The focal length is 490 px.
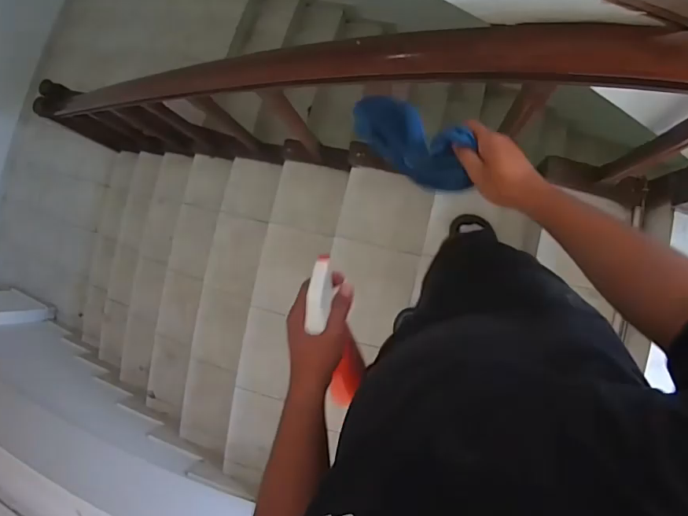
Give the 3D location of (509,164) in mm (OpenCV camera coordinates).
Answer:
(187, -106, 520)

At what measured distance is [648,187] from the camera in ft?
3.601

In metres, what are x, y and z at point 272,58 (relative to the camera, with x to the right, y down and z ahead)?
(-0.179, -0.456, 1.051)

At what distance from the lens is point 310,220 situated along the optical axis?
174.0 cm

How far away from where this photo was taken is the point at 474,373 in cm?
34.3

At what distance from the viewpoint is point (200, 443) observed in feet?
6.321

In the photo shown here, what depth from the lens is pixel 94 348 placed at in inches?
107.42

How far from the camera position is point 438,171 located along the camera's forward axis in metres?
0.590

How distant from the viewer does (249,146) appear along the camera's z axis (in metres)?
1.845

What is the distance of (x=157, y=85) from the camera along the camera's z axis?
1.577m

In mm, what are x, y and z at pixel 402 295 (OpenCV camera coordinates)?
(182, 117, 1507)

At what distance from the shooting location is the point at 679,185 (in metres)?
0.922
